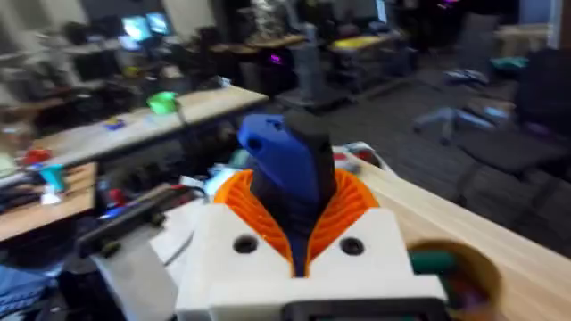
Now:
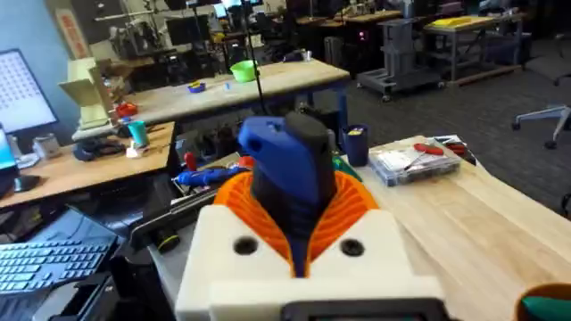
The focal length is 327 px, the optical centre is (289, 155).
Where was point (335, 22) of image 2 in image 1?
[248, 49]
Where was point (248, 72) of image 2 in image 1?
[167, 104]
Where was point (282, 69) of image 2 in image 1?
[201, 97]
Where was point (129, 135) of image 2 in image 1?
[44, 182]
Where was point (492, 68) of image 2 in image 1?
[390, 80]
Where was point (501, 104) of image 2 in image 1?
[402, 111]
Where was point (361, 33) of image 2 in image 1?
[274, 58]
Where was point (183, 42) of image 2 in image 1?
[92, 78]
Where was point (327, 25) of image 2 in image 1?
[242, 52]
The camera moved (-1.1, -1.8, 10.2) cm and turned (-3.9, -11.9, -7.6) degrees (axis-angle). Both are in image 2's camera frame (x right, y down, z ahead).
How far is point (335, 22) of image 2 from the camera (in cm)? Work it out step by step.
In image 1: (248, 49)
Lens distortion: small
Corrected for the turn = (248, 49) rotated by (3.9, 11.9, 7.6) degrees = (332, 24)
Shift in x = 332 − 335 = -3 px, too small to triangulate
Depth by eye ≈ 443.2 cm
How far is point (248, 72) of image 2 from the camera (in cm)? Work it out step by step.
In image 1: (167, 104)
Lens distortion: small
Corrected for the turn = (167, 104) rotated by (3.9, 11.9, 7.6) degrees = (247, 73)
Shift in x = 247 − 248 = -1 px, too small to triangulate
Depth by eye ≈ 224.8 cm
